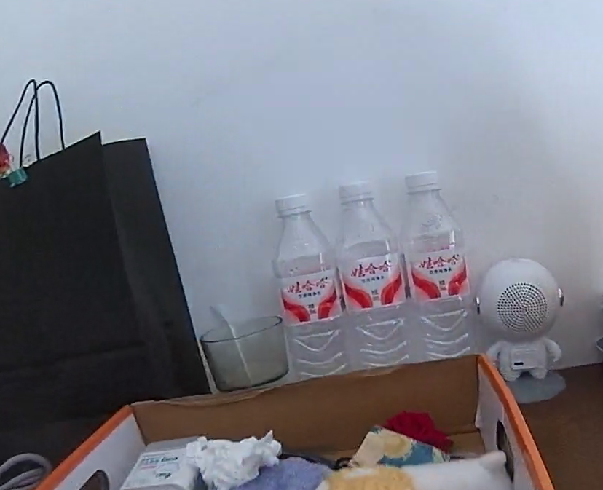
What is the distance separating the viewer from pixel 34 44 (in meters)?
0.596

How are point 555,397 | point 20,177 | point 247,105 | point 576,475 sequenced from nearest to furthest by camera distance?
point 576,475 < point 555,397 < point 20,177 < point 247,105

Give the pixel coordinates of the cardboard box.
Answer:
[496, 394]

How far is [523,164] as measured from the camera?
20.90 inches

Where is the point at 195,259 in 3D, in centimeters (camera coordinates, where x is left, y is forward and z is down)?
(11.6, 59.2, 1.3)

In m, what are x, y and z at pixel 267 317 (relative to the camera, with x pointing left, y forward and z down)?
(0.037, 0.583, 0.078)

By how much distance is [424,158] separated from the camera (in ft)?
1.791

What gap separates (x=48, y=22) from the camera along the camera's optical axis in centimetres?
59.1

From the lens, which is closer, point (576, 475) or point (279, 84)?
point (576, 475)

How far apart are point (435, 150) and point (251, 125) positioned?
19.2 cm

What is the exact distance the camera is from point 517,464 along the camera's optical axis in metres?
0.285

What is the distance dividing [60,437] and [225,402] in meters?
0.204

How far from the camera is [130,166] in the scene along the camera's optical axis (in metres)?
0.528

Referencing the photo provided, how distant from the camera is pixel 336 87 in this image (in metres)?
0.552

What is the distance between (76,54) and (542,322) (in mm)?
596

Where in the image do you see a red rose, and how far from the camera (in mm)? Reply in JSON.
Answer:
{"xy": [419, 427], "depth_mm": 399}

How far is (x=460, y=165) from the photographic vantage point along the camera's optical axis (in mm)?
541

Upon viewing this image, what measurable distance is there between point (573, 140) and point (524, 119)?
5.8cm

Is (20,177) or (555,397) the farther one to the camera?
(20,177)
